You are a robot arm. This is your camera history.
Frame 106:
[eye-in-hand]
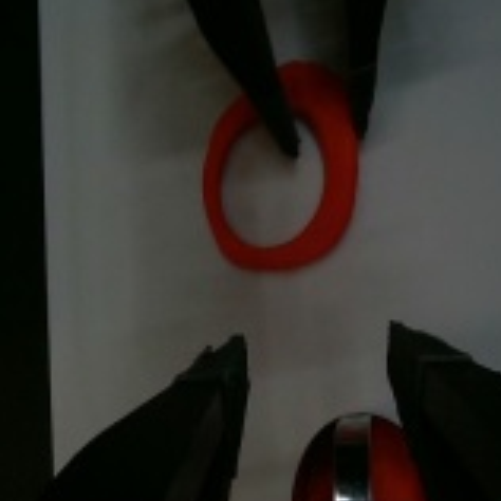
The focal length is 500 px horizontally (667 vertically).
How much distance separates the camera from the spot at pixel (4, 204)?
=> 28.3 cm
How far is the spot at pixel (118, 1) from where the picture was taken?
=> 28.8 cm
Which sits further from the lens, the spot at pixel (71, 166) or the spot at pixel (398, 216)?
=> the spot at pixel (71, 166)
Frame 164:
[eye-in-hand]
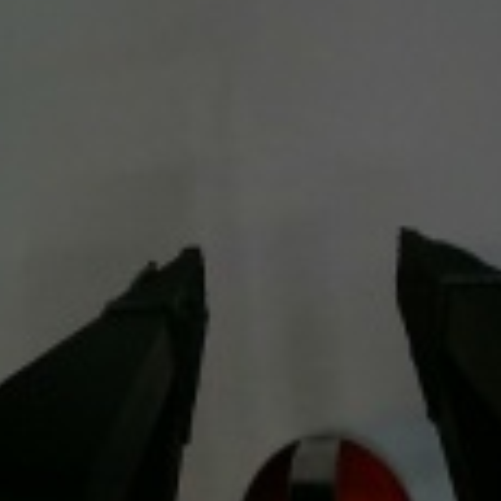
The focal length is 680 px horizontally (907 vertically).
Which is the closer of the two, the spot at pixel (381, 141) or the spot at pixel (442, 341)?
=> the spot at pixel (442, 341)
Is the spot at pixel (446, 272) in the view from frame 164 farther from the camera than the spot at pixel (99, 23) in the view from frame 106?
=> no
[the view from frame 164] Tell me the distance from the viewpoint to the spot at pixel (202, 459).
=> 22.8 cm
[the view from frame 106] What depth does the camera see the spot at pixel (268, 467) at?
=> 21.1 cm
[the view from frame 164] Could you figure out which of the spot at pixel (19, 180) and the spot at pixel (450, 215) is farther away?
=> the spot at pixel (19, 180)
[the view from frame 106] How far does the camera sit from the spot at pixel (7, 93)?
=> 29.9 cm
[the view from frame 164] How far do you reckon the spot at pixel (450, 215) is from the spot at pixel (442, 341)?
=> 11.0 cm
